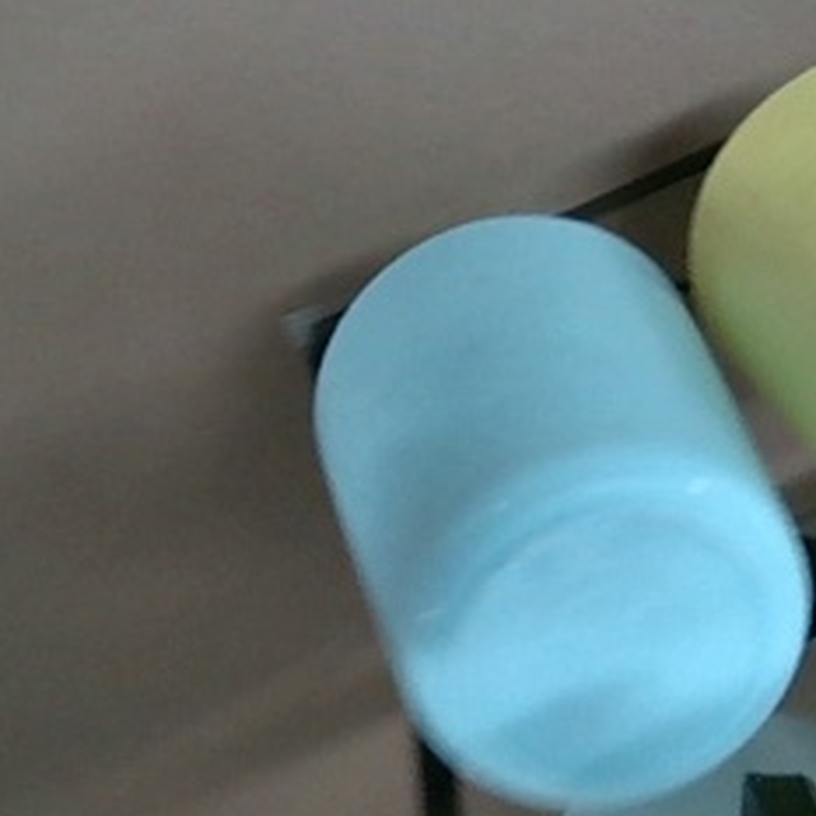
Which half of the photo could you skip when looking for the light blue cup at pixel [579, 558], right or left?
left
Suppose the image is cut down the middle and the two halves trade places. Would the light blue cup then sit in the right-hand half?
no
